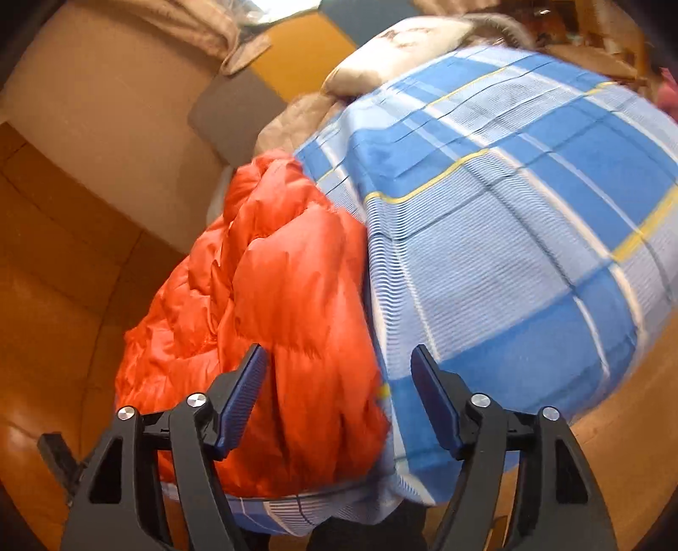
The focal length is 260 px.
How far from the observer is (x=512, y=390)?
106 mm

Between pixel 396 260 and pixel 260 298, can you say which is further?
pixel 396 260

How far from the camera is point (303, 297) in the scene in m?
0.125

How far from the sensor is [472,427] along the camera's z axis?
0.063 meters

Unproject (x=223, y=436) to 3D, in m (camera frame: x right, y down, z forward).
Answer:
(-0.034, 0.045, 0.063)

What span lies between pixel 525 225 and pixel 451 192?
0.072m

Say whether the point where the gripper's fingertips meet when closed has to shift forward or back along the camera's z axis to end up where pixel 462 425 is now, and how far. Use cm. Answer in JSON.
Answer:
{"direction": "back", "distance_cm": 6.5}

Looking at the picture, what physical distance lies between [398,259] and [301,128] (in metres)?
0.806

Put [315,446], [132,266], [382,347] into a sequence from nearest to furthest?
[315,446]
[382,347]
[132,266]

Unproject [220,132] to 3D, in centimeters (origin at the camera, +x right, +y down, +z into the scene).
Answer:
(-50.5, -65.3, 90.6)

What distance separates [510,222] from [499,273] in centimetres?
4.2

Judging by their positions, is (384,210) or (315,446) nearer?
(315,446)

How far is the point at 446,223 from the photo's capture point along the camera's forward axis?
0.607ft

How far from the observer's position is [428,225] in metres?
0.194

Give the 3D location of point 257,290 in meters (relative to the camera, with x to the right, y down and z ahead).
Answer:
(-0.042, 0.003, 0.132)

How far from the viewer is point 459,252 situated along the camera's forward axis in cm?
16.7

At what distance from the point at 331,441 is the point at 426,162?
246mm

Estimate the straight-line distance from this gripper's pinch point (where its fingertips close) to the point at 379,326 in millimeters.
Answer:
49

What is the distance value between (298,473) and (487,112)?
359 mm

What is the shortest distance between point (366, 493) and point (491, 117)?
1.159ft

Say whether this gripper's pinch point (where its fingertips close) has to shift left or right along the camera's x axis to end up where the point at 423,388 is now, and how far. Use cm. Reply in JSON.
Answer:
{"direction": "right", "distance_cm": 3.2}

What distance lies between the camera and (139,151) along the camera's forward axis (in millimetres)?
1082

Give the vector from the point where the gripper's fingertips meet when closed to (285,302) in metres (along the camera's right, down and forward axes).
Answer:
(-0.027, -0.028, -0.003)

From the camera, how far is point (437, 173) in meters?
0.216

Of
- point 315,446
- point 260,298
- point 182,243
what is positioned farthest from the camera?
point 182,243

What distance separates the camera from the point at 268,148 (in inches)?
31.58

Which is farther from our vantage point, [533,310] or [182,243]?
[182,243]
